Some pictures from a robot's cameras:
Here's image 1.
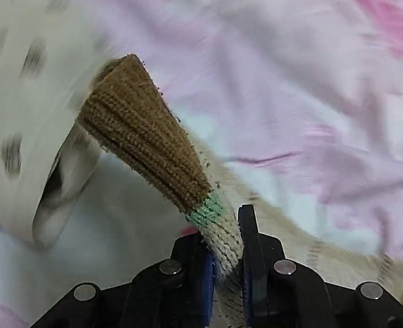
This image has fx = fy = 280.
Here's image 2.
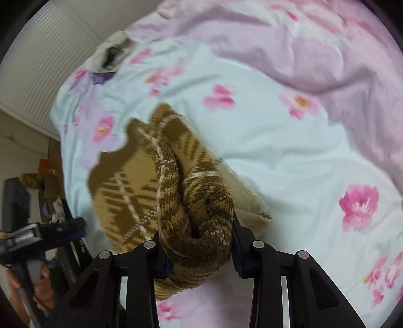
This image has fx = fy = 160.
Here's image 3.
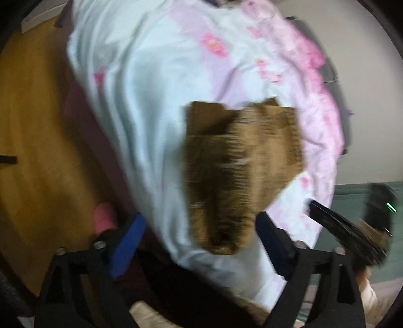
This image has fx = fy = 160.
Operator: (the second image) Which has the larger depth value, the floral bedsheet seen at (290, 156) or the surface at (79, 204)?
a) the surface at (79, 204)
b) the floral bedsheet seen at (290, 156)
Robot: a
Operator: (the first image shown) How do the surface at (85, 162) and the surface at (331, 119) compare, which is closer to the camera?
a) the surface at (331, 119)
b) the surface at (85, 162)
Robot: b
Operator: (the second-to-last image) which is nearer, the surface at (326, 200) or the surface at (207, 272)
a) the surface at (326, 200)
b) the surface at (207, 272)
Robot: b
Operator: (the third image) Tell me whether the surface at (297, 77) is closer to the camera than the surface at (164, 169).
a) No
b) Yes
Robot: a
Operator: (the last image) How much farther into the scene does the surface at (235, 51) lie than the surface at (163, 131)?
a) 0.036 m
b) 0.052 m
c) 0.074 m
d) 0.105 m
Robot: d
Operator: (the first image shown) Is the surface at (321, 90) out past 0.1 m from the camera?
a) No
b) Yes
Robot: b
